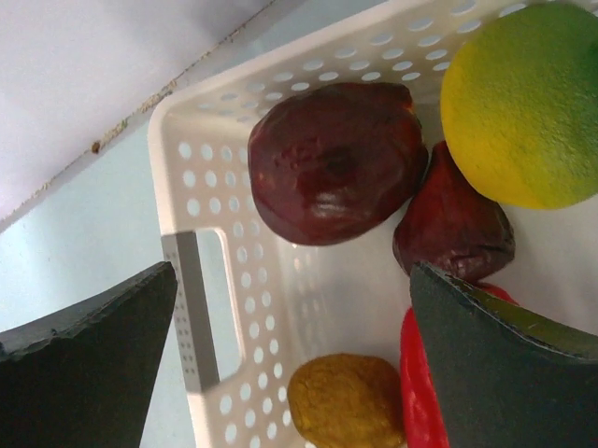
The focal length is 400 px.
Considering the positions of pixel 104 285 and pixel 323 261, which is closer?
pixel 323 261

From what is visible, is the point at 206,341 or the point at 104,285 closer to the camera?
the point at 206,341

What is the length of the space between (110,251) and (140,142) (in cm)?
10.0

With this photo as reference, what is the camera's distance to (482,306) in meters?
0.099

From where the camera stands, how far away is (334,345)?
0.801ft

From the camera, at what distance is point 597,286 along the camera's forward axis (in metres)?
0.181

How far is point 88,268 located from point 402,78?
31.7 centimetres

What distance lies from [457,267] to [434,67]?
92mm

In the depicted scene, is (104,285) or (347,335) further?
(104,285)

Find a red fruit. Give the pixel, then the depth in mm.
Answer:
(418, 383), 167 mm

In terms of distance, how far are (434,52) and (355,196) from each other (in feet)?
0.232

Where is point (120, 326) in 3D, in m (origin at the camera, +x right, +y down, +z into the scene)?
(-0.046, 0.026, 0.102)

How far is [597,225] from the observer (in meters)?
0.179

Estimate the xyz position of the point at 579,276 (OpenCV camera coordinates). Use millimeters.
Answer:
(128, 24, 184)

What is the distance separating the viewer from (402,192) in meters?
0.176

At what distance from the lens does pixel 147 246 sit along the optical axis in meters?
0.325

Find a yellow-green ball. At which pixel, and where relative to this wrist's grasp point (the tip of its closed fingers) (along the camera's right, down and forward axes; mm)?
(540, 104), offset (82, -57, -17)

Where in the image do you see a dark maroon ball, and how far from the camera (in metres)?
(334,163), 0.170 metres

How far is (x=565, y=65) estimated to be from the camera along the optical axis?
12.8cm

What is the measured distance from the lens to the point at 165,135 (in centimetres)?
19.7

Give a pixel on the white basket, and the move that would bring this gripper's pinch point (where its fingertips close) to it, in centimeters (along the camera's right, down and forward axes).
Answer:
[176, 159], offset (-5.9, -5.0, 5.2)
